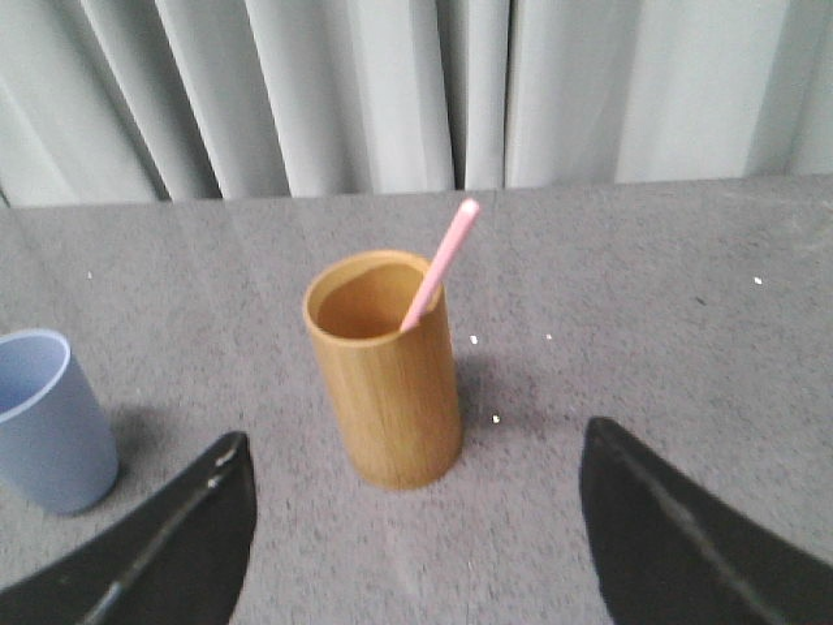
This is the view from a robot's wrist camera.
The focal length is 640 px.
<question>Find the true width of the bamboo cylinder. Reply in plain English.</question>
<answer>Probably around 73 mm.</answer>
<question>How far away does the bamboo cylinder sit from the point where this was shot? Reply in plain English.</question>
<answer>Approximately 341 mm.</answer>
